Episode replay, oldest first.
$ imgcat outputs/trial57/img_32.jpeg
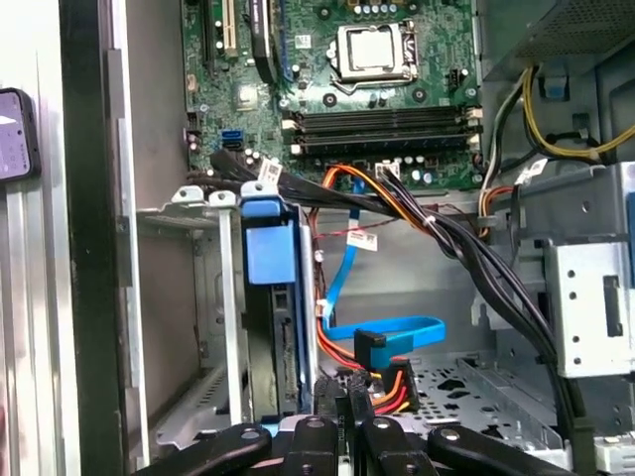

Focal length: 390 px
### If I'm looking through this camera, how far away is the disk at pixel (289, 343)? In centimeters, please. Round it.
19 cm

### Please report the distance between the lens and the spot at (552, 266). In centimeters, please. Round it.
18 cm

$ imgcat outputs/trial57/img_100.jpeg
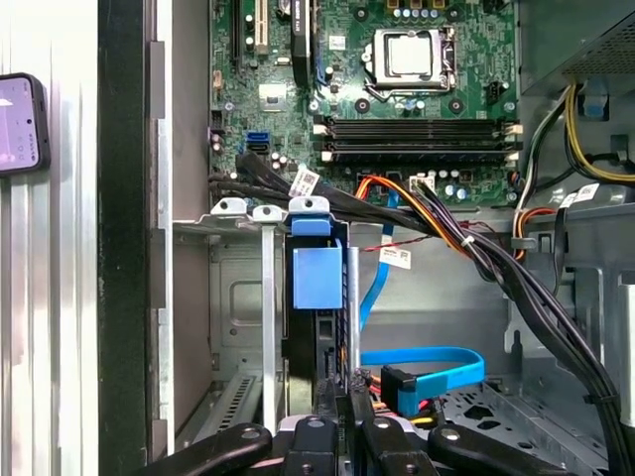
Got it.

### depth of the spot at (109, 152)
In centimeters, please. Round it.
15 cm

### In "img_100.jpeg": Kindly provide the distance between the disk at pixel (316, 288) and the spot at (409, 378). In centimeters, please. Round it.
5 cm

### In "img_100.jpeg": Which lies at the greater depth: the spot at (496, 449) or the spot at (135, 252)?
the spot at (135, 252)

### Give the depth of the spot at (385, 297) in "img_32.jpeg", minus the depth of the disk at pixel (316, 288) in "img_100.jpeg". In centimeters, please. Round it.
17 cm

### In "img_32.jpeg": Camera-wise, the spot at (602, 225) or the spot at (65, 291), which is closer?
the spot at (602, 225)

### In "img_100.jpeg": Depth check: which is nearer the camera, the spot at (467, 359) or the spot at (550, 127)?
the spot at (467, 359)

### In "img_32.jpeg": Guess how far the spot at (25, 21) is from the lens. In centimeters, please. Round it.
35 cm

